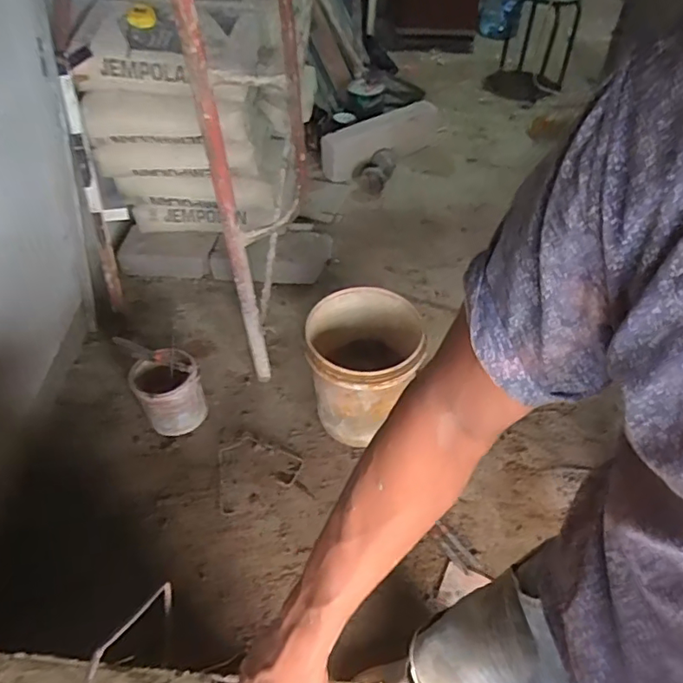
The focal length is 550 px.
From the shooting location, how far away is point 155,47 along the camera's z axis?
1648mm

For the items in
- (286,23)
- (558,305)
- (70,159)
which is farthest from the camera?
(70,159)

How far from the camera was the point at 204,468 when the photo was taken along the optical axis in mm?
1542

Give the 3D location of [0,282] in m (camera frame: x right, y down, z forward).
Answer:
(-0.956, -0.164, 1.572)

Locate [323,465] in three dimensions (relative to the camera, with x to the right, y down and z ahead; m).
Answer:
(-0.048, 0.350, 1.519)

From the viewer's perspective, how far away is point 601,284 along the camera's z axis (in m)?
0.259

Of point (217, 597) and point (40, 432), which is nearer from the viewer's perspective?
point (217, 597)

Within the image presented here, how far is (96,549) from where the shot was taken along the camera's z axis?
1356 mm

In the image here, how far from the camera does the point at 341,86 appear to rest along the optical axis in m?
2.665

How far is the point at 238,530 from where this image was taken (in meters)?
1.417

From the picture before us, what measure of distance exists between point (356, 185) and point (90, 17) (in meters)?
1.098

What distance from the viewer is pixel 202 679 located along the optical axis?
0.580 metres

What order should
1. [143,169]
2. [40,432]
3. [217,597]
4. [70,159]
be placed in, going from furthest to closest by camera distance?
[143,169] > [70,159] > [40,432] > [217,597]

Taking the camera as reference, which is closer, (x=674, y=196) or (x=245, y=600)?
(x=674, y=196)

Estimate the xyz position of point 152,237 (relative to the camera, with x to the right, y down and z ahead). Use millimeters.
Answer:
(-702, -384, 2079)

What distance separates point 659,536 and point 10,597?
1370mm

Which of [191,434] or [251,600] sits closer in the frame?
[251,600]

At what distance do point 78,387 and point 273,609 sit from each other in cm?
94.3

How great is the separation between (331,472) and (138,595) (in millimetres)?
556

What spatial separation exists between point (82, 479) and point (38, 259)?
691mm

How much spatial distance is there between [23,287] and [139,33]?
0.832 metres

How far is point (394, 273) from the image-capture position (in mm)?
2056

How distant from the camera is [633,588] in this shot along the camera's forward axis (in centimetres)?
34.0
